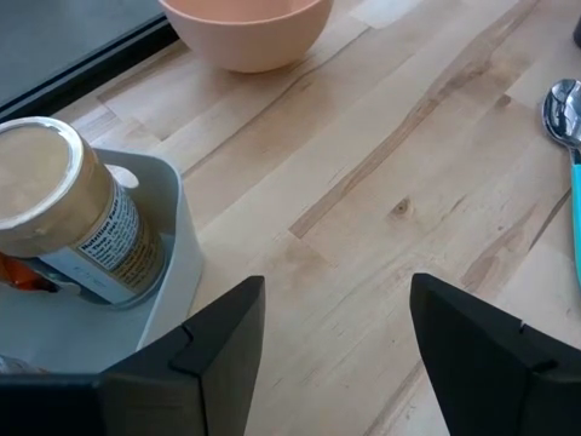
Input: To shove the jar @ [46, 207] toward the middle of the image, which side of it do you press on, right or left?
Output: left
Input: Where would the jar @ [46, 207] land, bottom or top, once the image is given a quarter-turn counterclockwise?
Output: bottom
